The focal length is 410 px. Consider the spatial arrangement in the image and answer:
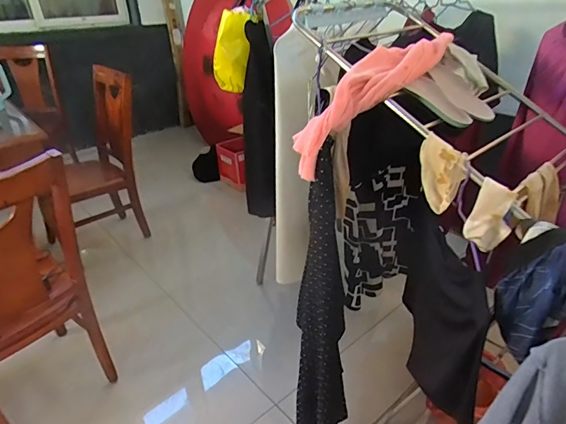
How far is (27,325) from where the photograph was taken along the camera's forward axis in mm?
1268

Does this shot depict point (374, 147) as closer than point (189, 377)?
Yes

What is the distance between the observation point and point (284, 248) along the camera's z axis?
164.3cm

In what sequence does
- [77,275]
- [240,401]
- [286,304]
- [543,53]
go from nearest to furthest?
1. [543,53]
2. [77,275]
3. [240,401]
4. [286,304]

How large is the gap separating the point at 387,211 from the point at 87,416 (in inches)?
51.48

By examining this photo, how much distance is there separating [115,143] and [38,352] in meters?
1.169

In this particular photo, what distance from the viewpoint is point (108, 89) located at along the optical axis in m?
2.294

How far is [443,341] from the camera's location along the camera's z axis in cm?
80.3

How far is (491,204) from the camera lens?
67.4 cm

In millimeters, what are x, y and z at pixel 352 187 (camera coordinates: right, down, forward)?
(240, -85, 1376)

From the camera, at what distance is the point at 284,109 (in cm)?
132.4

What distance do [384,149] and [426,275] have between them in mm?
577

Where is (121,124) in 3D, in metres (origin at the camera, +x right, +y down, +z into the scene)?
(-0.839, -0.460, 2.179)

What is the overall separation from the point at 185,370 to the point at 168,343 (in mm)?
131

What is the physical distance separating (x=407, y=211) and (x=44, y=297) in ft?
4.112

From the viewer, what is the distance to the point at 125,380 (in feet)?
5.124

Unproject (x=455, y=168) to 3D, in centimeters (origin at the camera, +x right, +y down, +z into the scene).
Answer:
(31.0, -7.9, 71.4)

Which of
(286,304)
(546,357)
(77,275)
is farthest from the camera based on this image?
(286,304)

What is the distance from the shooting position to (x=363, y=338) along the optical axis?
1.945 meters

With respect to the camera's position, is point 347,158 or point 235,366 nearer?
point 347,158

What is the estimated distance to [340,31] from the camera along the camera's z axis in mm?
1073

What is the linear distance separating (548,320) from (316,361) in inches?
20.09

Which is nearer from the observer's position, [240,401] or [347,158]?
[347,158]
